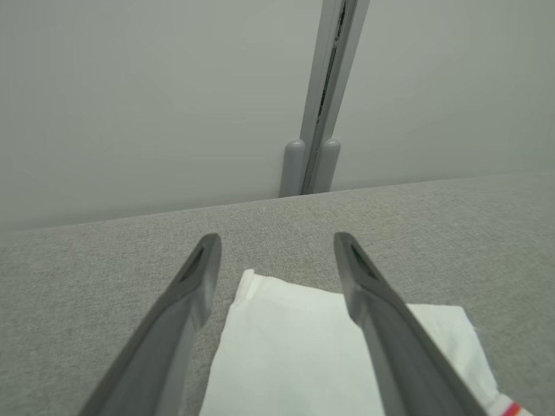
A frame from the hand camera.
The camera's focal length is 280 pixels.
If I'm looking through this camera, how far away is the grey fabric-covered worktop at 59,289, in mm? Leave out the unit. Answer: 154
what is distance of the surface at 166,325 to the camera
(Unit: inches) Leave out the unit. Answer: 2.7
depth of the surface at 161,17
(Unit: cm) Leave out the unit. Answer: 36.2
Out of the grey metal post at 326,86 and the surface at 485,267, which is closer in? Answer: surface at 485,267
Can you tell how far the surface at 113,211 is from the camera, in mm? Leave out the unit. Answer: 539
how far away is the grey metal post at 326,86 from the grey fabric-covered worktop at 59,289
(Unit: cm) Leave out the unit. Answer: 46.9
